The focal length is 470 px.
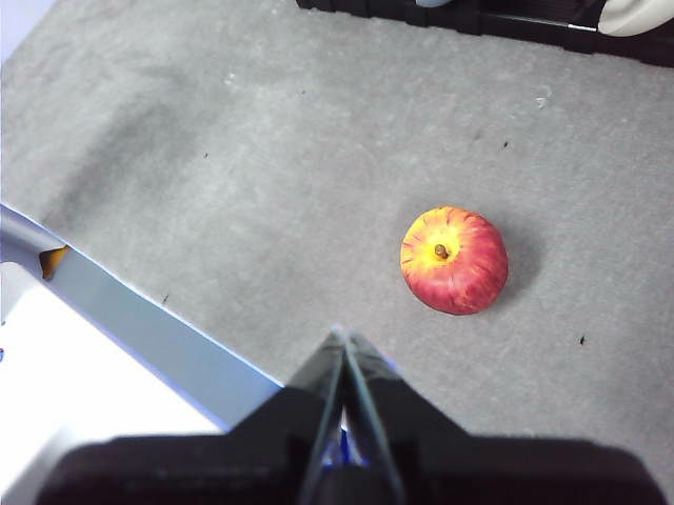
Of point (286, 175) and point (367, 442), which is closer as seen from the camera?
point (367, 442)

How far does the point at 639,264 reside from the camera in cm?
31.9

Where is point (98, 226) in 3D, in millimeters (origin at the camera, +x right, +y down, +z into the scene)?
(-266, -26, 514)

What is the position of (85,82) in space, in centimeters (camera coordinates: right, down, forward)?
(-34.5, -22.4, 63.4)

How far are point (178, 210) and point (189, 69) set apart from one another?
0.196m

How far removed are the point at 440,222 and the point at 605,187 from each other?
13.5 centimetres

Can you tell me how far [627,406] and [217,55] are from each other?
0.533 metres

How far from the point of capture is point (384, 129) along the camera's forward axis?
0.434 m

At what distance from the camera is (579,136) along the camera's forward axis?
37.0cm

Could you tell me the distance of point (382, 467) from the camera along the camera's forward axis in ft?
0.256

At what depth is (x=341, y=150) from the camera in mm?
443

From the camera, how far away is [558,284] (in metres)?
0.332

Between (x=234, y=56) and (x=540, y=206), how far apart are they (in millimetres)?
388

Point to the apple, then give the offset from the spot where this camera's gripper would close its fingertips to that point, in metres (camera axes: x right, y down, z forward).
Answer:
(454, 260), offset (0.069, -0.020, 0.167)

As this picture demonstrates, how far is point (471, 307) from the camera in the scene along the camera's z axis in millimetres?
305

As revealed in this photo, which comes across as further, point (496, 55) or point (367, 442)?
point (496, 55)

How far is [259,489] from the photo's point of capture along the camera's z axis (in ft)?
0.175

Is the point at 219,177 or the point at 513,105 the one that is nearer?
the point at 513,105
